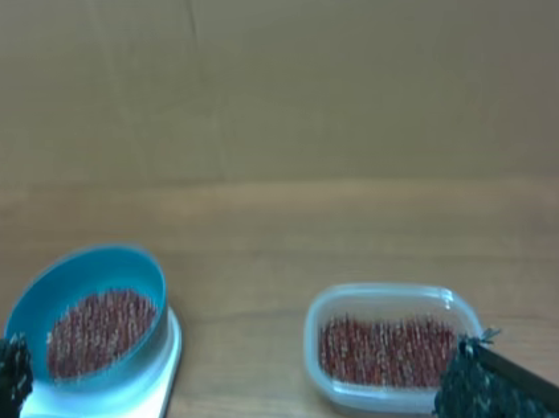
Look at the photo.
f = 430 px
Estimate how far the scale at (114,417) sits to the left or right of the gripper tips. 128 mm to the left
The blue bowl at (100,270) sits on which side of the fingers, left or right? left
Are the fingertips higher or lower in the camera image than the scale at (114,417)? higher
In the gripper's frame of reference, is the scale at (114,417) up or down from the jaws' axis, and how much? 299 mm down
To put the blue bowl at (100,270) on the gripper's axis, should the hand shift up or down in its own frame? down
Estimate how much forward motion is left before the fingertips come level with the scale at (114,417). 227 mm
